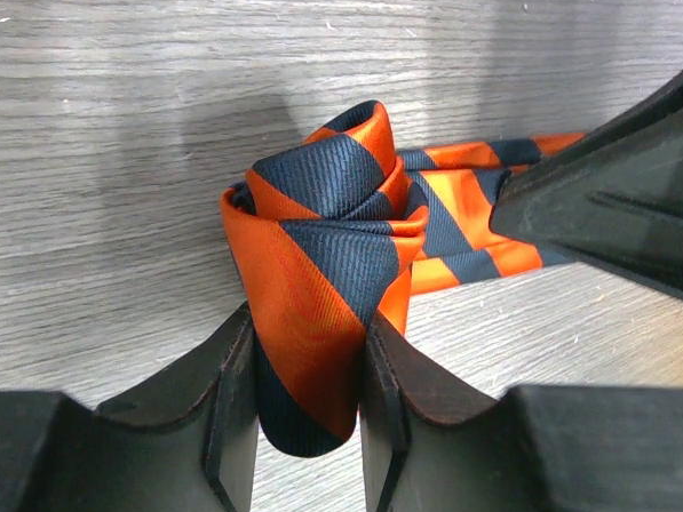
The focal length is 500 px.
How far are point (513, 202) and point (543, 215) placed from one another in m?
0.012

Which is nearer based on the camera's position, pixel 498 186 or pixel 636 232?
pixel 636 232

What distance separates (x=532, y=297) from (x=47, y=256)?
22.5 cm

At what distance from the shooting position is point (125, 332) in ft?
0.493

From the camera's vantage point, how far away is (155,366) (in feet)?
0.520

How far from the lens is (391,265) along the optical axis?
11.7cm

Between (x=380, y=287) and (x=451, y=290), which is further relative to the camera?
(x=451, y=290)

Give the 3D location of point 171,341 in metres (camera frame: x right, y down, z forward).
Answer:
(-0.056, 0.028, 0.159)

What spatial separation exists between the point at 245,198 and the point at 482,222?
123 mm

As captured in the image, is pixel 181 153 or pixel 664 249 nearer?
pixel 181 153

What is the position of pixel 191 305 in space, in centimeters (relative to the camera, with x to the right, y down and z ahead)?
(-4.9, 1.6, 16.0)

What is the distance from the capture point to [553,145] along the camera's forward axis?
23.4 centimetres

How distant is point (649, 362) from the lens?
36.3 centimetres

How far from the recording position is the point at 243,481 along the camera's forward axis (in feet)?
0.388

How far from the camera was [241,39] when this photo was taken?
14.7cm

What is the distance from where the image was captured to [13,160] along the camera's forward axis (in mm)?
122

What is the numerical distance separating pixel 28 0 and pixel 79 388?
4.25 inches
